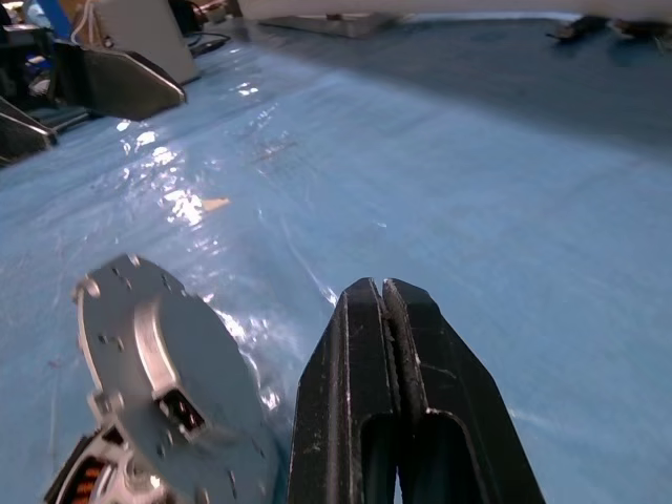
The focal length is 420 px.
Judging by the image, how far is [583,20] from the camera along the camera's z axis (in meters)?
0.47

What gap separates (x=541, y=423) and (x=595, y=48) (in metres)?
0.42

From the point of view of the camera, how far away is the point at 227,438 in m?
0.14

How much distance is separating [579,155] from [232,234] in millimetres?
267

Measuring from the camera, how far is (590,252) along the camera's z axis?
0.23 metres

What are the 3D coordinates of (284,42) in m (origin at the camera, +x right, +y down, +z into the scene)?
(-0.096, -0.427, 0.828)

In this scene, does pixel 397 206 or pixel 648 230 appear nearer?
pixel 648 230

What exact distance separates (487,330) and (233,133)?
0.41 meters

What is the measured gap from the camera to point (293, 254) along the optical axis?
0.29 metres

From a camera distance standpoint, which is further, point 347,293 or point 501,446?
point 347,293

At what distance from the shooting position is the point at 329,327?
0.08 m

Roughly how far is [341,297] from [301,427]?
2.9cm

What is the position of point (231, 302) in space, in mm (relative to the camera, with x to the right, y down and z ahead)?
(-65, 32, 272)

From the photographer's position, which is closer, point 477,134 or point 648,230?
point 648,230

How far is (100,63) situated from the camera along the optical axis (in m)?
0.17

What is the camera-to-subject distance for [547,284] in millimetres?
220

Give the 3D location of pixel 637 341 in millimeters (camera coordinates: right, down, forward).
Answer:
(136, 39, 183)

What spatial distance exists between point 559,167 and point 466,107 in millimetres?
137

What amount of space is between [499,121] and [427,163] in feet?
0.27

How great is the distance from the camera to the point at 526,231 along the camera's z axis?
0.25 m

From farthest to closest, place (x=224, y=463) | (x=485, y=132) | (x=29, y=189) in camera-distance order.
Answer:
1. (x=29, y=189)
2. (x=485, y=132)
3. (x=224, y=463)

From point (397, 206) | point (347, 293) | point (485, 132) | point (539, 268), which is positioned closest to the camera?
point (347, 293)

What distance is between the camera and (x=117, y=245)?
1.223ft
